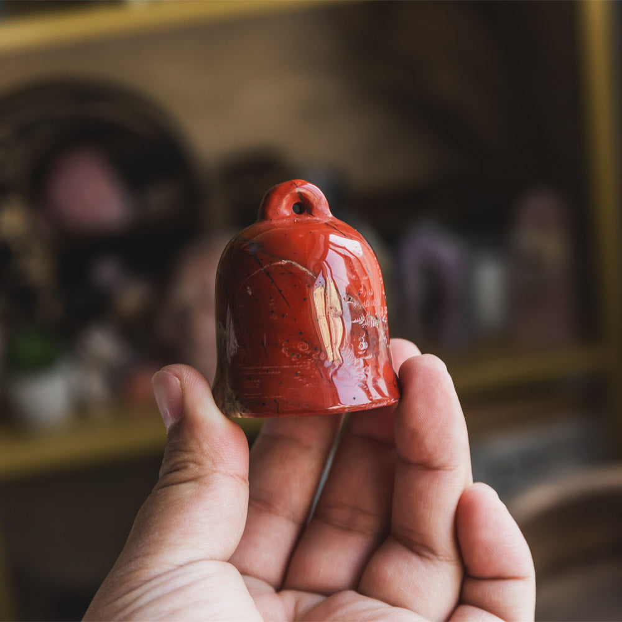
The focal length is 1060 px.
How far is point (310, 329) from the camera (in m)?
0.259
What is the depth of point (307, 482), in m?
0.303
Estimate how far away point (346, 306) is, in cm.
26.2
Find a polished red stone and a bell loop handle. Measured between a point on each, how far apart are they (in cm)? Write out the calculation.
Polished red stone: at (301, 314), depth ≈ 25.9 cm
Bell loop handle: at (294, 202), depth ≈ 27.2 cm
Gap in the image plane ≈ 2.9 cm
Depth gap = 27.2 - 25.9 = 1.3 cm
Straight-line distance = sqrt(gap in the image plane^2 + depth gap^2) = sqrt(2.9^2 + 1.3^2) = 3.2 cm
